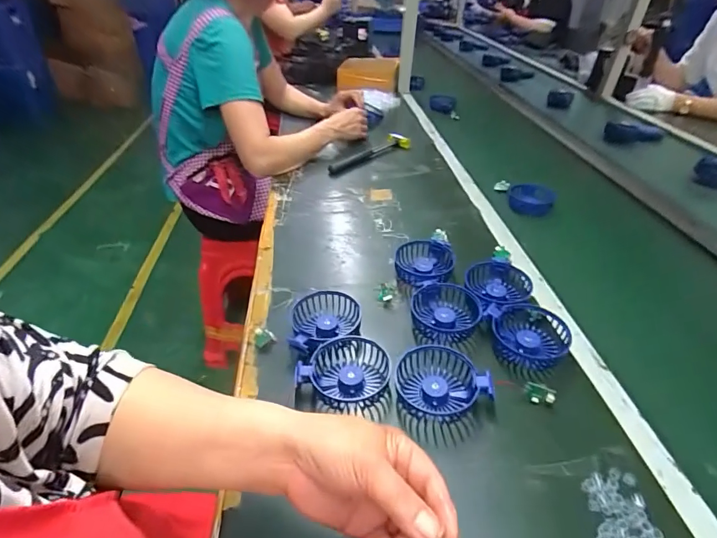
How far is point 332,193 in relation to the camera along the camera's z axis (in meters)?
0.817

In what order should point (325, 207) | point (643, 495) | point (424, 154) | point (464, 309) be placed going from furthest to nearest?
point (424, 154), point (325, 207), point (464, 309), point (643, 495)

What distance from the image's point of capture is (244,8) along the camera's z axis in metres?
0.891

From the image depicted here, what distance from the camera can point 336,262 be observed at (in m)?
0.650

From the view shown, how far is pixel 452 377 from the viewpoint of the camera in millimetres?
466

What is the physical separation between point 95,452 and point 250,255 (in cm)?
82.6

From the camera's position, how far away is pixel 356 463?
0.896 feet

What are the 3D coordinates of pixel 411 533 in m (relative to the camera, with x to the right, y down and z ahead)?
(0.033, 0.164, 0.254)

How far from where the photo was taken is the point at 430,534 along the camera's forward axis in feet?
0.824

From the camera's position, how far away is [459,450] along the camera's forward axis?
16.18 inches

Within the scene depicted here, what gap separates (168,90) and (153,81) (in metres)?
0.086

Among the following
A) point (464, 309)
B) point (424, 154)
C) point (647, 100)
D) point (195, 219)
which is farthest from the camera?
point (647, 100)

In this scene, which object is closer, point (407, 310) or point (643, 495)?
point (643, 495)

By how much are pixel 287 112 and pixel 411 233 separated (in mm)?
643

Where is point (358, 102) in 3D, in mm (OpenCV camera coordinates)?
(0, -404, 1006)

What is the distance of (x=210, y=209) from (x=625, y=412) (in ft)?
2.892

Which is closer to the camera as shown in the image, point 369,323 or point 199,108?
point 369,323

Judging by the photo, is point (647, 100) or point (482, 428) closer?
point (482, 428)

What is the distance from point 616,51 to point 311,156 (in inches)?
45.13

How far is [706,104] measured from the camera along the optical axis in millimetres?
1282

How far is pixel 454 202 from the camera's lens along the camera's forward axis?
2.558 feet

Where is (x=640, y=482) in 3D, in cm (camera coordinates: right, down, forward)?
(25.9, 19.6, 37.1)

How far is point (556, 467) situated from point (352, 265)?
37.8 cm
